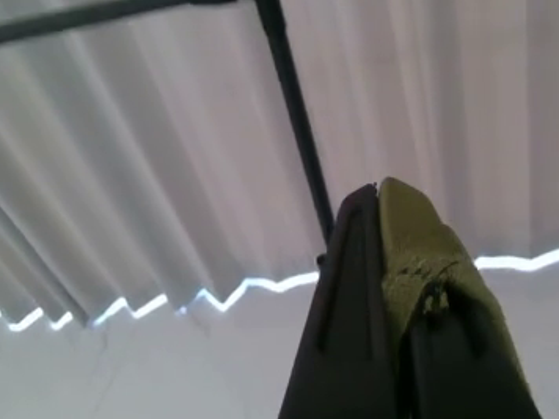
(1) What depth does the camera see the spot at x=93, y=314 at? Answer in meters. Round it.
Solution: approx. 1.93 m
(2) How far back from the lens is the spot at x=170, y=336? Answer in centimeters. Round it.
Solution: approx. 176 cm
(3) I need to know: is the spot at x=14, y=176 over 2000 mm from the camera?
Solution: no
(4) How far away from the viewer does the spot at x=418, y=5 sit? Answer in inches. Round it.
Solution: approx. 45 in
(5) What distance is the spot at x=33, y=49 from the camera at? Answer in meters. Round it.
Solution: approx. 1.31 m
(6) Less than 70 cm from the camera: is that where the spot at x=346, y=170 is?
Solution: no
